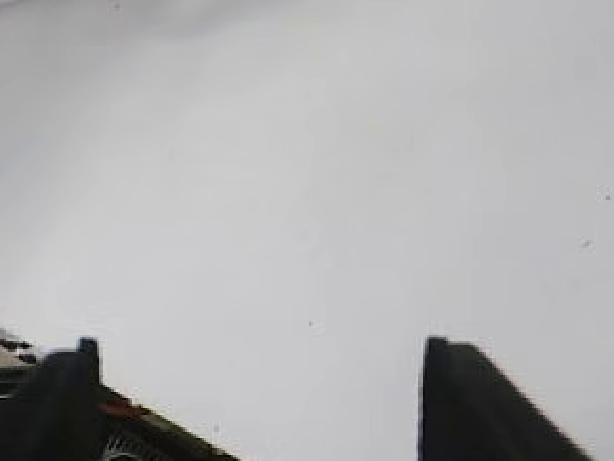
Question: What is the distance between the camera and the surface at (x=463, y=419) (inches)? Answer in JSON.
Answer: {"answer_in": 3.9}

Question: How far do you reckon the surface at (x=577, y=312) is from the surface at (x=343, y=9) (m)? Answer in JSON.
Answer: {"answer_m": 0.146}

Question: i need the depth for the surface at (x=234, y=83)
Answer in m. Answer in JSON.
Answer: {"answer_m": 0.409}

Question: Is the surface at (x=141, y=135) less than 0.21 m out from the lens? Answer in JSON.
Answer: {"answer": false}

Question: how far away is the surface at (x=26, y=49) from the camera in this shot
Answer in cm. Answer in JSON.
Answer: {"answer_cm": 42.0}

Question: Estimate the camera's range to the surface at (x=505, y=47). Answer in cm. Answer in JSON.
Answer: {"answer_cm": 39.7}

